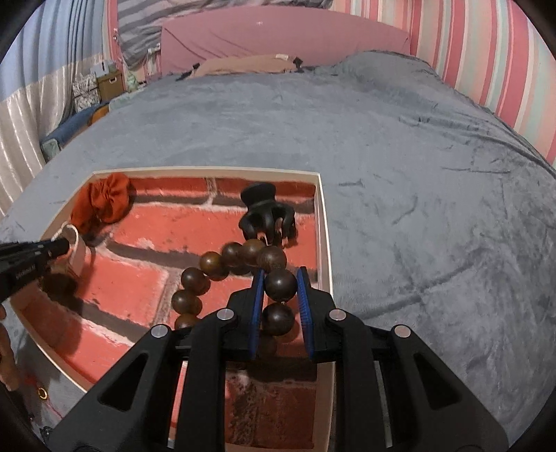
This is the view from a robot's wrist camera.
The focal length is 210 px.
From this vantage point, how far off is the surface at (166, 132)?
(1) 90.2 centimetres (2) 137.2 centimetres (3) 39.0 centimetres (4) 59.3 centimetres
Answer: 3
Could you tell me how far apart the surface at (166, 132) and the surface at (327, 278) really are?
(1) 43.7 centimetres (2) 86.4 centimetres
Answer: 1
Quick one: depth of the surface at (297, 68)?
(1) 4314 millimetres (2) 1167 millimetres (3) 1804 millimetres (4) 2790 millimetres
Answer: 2
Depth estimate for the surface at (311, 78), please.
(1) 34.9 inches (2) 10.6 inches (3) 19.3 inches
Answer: 1
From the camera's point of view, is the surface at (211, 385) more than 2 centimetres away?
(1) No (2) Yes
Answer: 2
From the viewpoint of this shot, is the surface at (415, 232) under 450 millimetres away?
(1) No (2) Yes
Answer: 2
